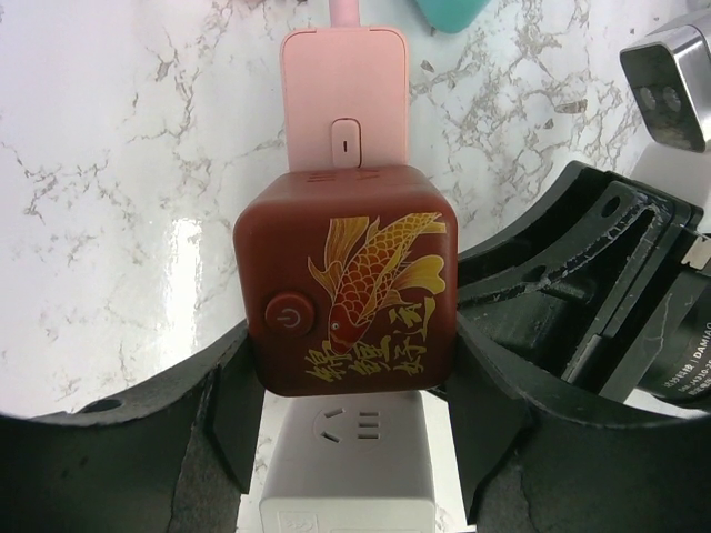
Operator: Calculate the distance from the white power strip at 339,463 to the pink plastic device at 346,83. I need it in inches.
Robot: 5.1
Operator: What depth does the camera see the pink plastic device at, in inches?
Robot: 5.7
